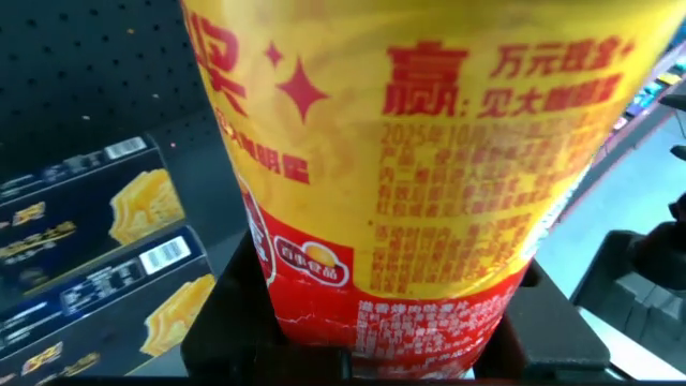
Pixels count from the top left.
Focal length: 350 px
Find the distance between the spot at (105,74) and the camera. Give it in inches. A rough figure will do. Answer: 14
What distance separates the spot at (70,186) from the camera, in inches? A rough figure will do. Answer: 12
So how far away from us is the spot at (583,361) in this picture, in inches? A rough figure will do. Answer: 3
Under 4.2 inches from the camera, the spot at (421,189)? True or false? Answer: True
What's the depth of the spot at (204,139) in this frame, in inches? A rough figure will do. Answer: 19
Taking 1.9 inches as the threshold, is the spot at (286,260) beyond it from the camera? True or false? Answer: True
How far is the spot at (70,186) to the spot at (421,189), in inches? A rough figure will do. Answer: 14
